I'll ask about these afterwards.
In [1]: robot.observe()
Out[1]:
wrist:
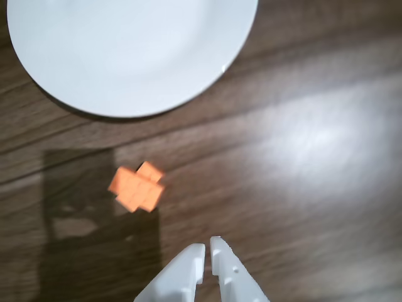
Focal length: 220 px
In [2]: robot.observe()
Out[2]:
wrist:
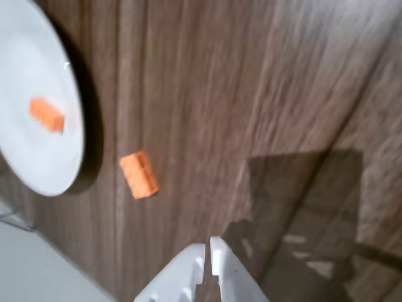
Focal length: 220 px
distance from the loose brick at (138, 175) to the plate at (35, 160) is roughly 165 millimeters
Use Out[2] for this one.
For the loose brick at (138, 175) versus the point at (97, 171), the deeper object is the point at (97, 171).
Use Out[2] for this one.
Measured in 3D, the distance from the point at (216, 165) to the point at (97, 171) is 133 millimeters.
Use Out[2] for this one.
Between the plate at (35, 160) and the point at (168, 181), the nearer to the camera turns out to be the point at (168, 181).
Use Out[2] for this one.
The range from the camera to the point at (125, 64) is 156 millimeters.
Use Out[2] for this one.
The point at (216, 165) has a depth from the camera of 137 millimeters.
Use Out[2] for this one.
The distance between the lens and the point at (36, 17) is 167 millimeters.
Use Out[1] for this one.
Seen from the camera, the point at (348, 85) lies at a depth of 163 millimeters.
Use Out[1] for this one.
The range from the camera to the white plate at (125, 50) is 176 millimeters.
